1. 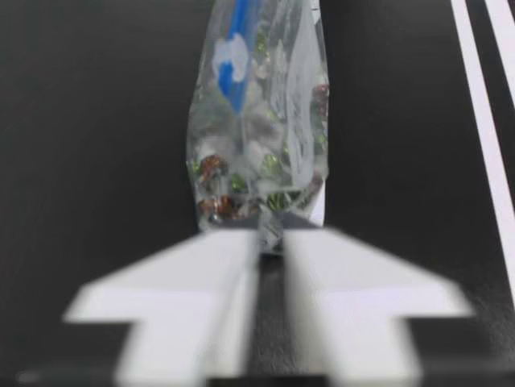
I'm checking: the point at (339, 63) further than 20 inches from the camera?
No.

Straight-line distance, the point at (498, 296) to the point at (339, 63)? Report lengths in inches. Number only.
7.4

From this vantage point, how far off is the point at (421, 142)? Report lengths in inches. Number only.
12.6

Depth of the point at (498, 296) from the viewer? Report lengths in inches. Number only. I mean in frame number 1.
10.3

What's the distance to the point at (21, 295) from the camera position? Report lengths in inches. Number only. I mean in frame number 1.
10.2

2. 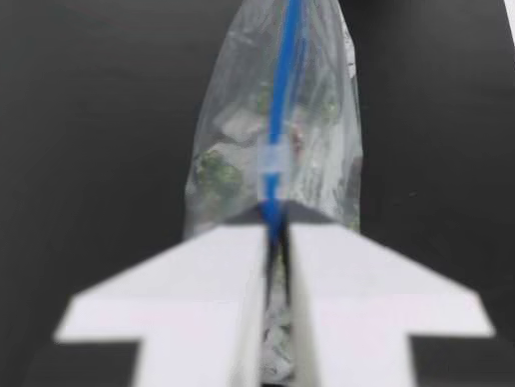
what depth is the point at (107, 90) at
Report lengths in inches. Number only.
14.3

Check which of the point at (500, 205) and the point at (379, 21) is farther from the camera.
point at (379, 21)

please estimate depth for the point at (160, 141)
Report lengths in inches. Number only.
13.3

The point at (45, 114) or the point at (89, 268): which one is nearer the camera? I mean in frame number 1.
point at (89, 268)

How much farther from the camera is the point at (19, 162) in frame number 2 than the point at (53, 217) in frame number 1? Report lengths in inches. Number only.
1.8

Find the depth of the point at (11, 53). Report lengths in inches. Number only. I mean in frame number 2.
15.1

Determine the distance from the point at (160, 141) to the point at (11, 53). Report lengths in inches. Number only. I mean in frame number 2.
4.7

